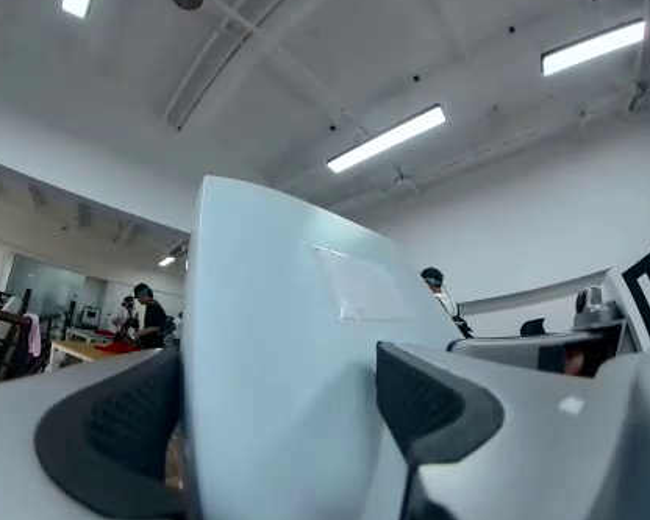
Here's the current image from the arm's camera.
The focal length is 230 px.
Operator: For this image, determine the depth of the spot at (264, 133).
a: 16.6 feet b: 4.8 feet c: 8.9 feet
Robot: c
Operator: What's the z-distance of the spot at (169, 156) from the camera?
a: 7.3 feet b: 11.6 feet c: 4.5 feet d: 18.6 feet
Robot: a
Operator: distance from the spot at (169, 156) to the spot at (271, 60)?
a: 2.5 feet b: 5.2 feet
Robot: b
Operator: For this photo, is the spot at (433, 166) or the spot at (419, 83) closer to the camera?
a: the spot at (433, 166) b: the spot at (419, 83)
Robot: b
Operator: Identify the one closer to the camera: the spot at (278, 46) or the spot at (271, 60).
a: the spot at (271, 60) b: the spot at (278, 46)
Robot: b
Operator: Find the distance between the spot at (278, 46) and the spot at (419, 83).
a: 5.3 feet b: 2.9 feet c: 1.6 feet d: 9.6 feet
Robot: a
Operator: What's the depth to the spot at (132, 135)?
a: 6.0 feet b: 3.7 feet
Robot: a
